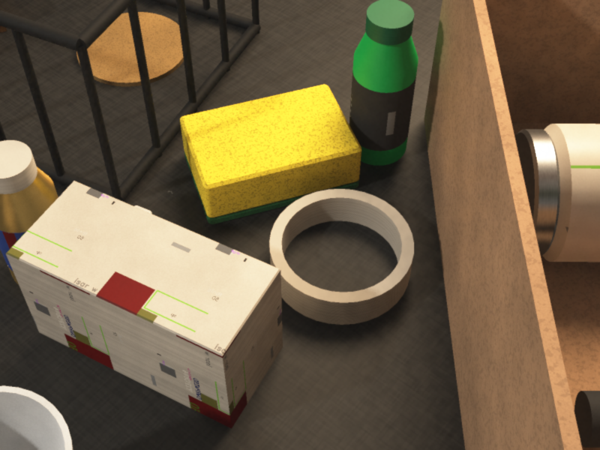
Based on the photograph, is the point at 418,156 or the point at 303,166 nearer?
the point at 303,166

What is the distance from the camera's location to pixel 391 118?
59.0cm

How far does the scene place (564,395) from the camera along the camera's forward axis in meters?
0.318

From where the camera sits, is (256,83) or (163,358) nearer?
(163,358)

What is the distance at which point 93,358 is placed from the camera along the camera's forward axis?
1.705ft

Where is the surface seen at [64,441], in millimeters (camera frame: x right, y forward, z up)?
(-105, 389, -97)

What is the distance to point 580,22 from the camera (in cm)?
57.7

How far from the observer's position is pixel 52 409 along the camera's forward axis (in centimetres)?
39.9

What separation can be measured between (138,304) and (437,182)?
235mm

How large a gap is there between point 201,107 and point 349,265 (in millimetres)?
184

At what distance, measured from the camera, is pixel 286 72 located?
689mm

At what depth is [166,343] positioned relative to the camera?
0.453m

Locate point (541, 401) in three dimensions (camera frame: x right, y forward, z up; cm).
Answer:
(9.3, 33.3, -6.8)

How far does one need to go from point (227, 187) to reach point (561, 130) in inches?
8.32

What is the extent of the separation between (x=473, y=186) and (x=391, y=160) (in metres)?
0.162

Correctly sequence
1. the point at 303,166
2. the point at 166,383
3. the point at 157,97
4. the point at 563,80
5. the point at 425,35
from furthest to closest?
the point at 425,35
the point at 157,97
the point at 563,80
the point at 303,166
the point at 166,383

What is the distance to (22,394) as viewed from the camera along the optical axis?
40.4 centimetres

